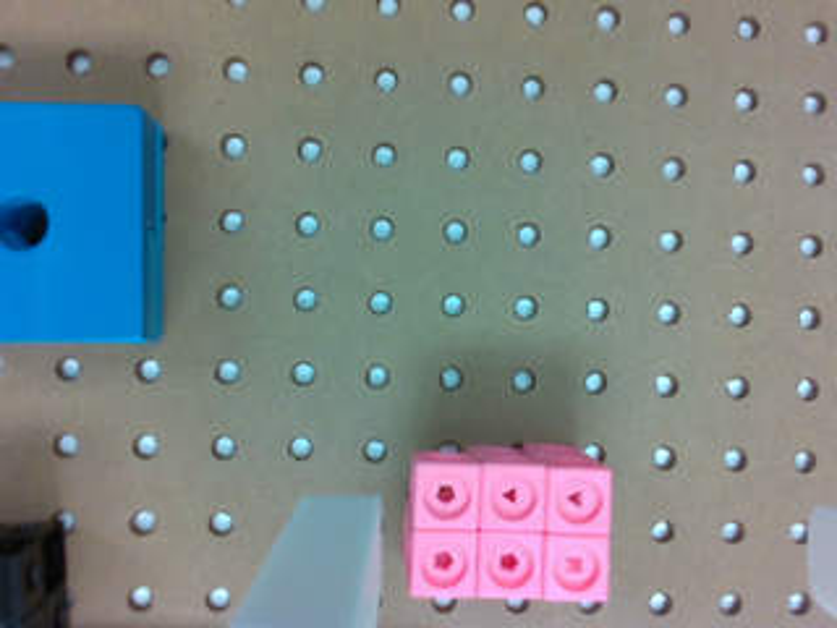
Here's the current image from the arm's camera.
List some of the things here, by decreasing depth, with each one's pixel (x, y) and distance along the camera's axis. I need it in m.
pink cube block: [576, 569]; 0.245 m
pink cube block: [508, 566]; 0.243 m
pink cube block: [445, 488]; 0.242 m
pink cube block: [440, 563]; 0.242 m
pink cube block: [579, 501]; 0.241 m
pink cube block: [513, 488]; 0.240 m
blue block: [82, 187]; 0.238 m

